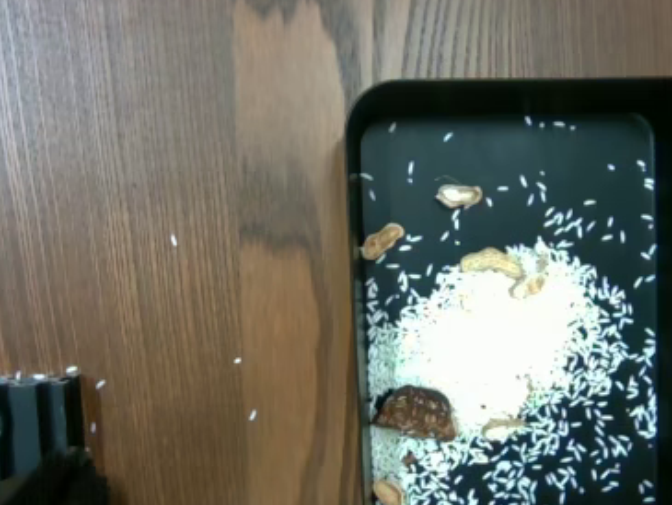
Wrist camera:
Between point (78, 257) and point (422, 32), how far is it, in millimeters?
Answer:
~217 mm
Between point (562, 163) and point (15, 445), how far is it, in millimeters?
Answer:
~318 mm
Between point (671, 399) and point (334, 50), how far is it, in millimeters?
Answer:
~268 mm
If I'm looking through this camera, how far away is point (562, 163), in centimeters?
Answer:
~32.2 cm
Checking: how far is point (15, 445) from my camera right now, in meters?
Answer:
~0.306 m
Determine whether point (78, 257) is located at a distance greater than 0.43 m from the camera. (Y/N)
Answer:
N
